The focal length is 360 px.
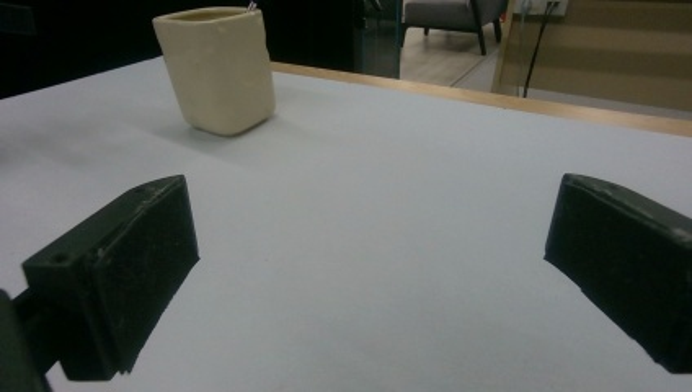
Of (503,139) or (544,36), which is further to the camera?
(544,36)

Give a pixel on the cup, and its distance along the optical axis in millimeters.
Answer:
(217,67), 315 millimeters

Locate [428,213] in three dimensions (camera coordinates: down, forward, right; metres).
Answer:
(0.012, 0.248, 0.058)

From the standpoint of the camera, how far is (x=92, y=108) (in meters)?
0.452

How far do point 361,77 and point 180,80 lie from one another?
0.977ft

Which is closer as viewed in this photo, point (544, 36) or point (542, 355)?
point (542, 355)

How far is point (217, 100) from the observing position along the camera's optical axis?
1.090 ft

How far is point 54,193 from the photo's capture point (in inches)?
11.50

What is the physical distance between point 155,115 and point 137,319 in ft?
1.380

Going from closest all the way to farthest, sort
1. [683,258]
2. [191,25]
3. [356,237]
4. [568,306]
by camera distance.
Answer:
[683,258] → [568,306] → [356,237] → [191,25]

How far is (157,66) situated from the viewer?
2.003 ft

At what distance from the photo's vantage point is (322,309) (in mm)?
187

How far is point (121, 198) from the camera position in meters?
0.075

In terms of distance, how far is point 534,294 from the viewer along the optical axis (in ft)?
0.609

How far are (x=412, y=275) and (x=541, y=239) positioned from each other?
0.087m

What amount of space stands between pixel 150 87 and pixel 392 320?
501 mm

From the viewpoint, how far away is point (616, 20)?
116.1 centimetres

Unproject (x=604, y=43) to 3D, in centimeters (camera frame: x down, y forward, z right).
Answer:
(-52.3, 120.7, 88.9)
